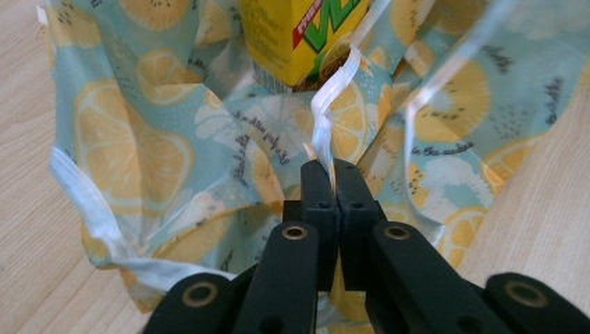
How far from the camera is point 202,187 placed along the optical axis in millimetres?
124

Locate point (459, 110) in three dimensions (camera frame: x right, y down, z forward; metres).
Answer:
(0.099, -0.033, 0.178)

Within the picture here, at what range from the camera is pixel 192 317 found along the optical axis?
5.1 centimetres

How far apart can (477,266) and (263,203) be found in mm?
125

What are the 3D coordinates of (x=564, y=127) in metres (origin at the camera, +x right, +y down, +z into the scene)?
(0.177, -0.026, 0.195)

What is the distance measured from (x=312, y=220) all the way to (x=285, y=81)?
0.117 metres

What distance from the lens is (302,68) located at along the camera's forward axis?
17.2 cm

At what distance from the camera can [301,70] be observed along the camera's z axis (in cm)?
17.2

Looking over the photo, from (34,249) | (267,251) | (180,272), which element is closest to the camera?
(267,251)

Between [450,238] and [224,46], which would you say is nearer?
[450,238]

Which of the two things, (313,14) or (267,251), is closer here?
(267,251)

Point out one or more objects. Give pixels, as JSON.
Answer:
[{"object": "bag", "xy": [139, 152]}]

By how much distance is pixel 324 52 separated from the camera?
17.8 centimetres

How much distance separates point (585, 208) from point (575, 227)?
0.015m

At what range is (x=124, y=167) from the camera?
0.106m

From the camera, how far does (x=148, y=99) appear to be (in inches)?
5.33

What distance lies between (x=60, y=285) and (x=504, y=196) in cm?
25.6

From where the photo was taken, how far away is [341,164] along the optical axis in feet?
0.373
